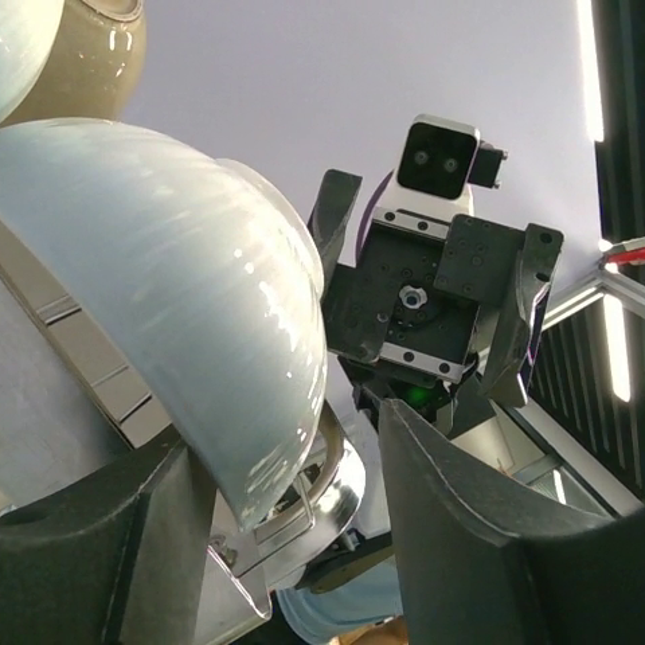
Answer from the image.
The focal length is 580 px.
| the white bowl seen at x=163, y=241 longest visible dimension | 9 cm |
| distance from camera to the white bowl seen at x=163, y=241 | 11 cm |
